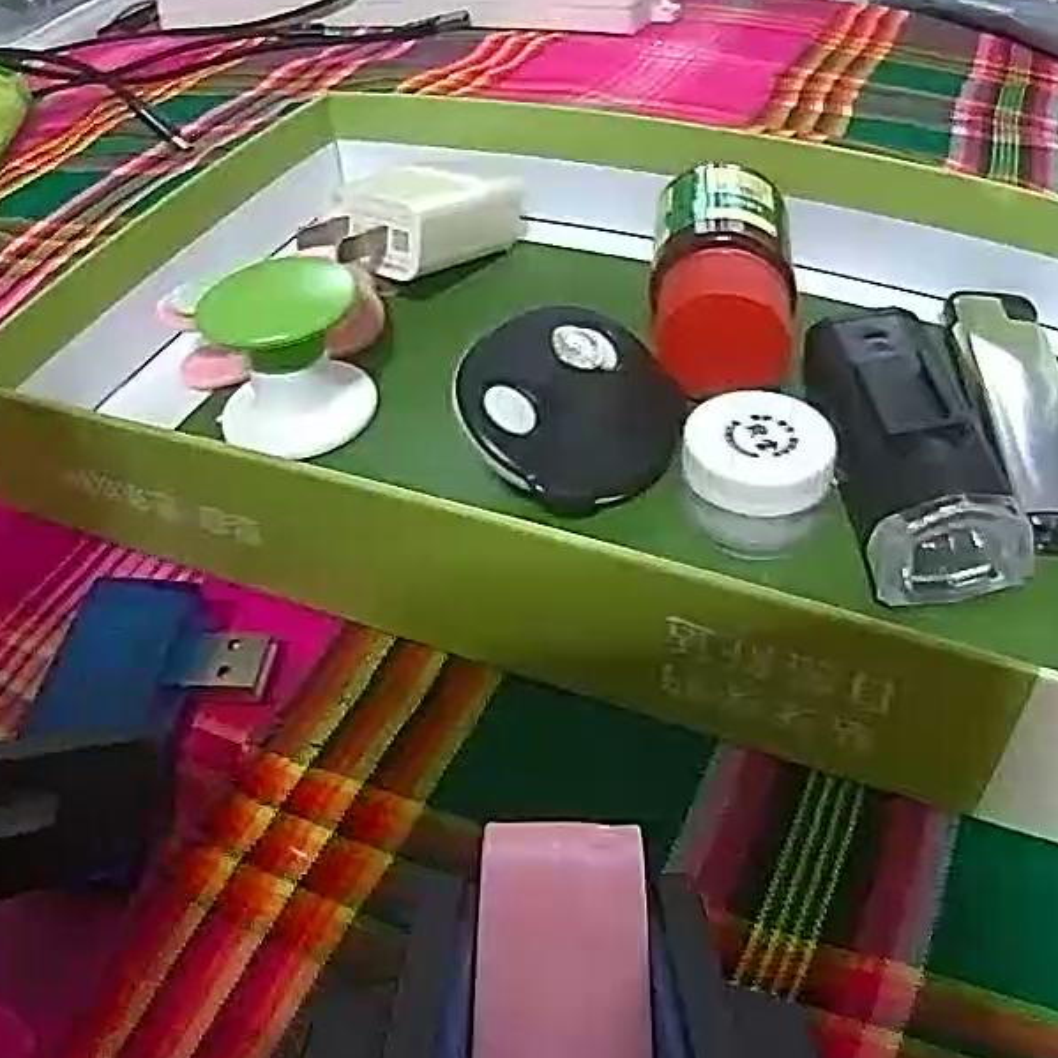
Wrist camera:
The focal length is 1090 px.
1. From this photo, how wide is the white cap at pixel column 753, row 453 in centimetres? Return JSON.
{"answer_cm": 2.6}
